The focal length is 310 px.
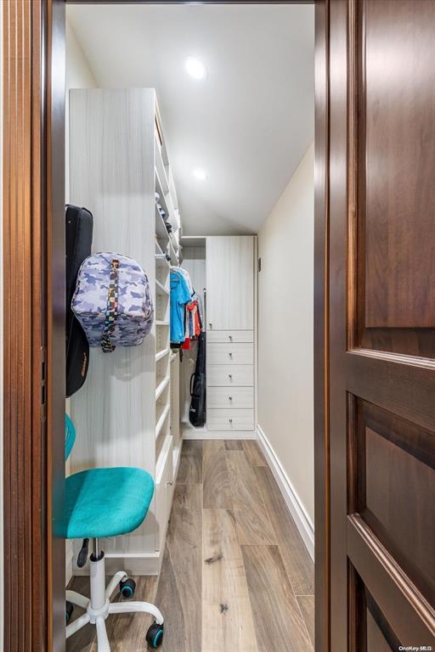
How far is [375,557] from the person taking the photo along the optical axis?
496mm

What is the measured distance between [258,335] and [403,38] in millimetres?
3008

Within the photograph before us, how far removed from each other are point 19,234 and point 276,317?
7.18 feet

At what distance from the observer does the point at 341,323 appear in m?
0.60

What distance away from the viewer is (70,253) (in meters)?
1.16

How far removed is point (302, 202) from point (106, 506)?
186 cm

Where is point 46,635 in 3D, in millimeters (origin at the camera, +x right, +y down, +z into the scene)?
(-336, 608, 604)

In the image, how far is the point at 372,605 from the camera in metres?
0.52

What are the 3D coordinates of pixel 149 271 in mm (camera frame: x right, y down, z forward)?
(-329, -263, 1478)

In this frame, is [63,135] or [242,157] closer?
[63,135]

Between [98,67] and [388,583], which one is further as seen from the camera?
[98,67]

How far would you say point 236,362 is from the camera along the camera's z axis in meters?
3.40

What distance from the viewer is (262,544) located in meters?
1.72

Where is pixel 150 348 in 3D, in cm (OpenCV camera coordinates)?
(-32, 11, 149)

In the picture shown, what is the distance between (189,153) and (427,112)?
210 centimetres

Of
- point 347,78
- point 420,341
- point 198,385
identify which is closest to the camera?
point 420,341

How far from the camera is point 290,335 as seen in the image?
217 cm

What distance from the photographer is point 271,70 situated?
141cm

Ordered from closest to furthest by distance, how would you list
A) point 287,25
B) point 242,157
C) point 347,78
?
point 347,78
point 287,25
point 242,157

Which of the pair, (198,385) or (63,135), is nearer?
(63,135)

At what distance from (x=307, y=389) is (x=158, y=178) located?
1446 mm

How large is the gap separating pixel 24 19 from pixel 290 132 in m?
1.49

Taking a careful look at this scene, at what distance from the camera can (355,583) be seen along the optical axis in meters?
0.57
